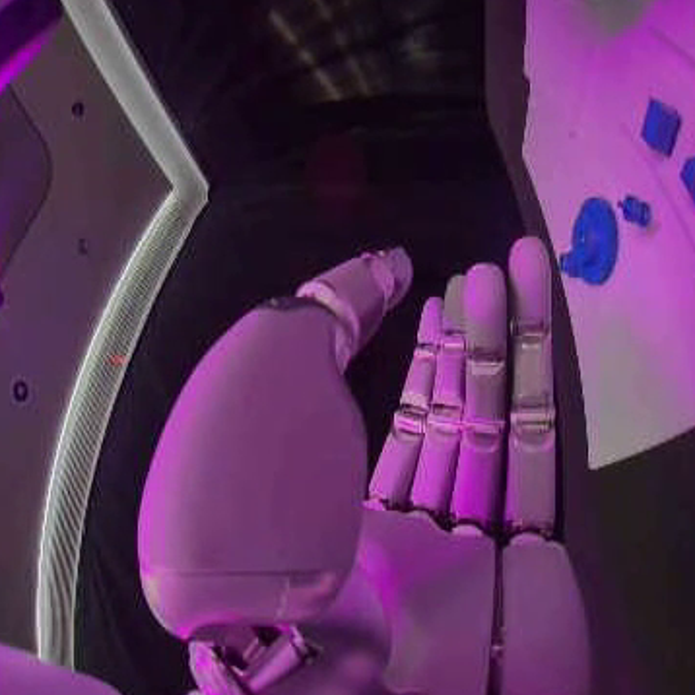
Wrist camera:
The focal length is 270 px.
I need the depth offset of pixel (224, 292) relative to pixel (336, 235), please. 0.193 m
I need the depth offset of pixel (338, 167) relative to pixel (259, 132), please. -0.228 m
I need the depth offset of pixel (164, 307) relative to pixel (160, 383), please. 0.214 m
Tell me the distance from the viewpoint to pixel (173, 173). 1.364 m
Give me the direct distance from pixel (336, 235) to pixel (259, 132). 0.872 m
